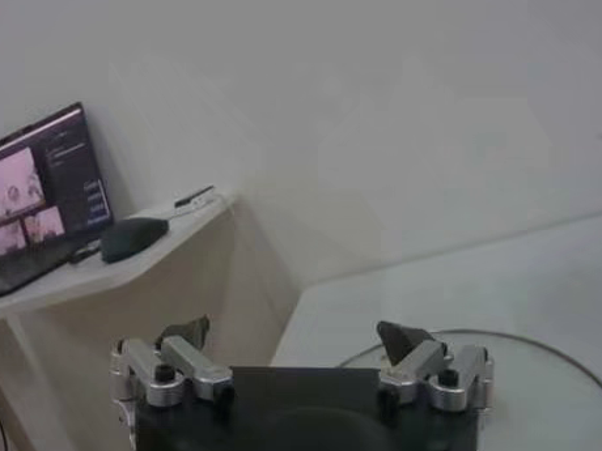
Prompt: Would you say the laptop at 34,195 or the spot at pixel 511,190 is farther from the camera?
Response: The laptop at 34,195

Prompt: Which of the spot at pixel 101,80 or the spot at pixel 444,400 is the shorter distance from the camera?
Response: The spot at pixel 444,400

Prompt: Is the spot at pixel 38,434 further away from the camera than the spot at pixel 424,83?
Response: Yes

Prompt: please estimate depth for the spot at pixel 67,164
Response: Around 811 mm

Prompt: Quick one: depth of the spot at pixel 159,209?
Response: Around 735 mm

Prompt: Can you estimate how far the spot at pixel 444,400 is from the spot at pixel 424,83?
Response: Around 583 mm

